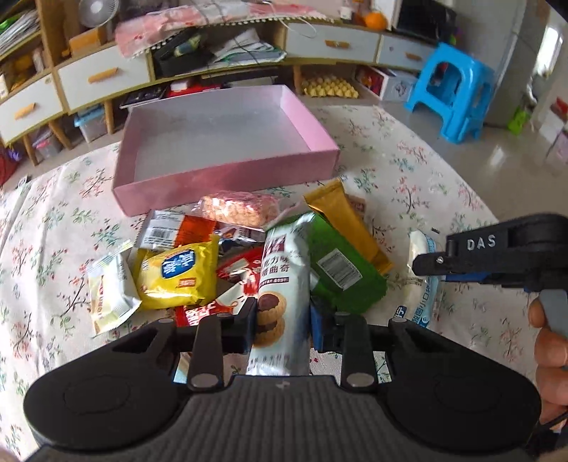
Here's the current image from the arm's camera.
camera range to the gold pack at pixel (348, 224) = 10 inches.
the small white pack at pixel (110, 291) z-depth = 7 inches.
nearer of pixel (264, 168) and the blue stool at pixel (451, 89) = Pixel (264, 168).
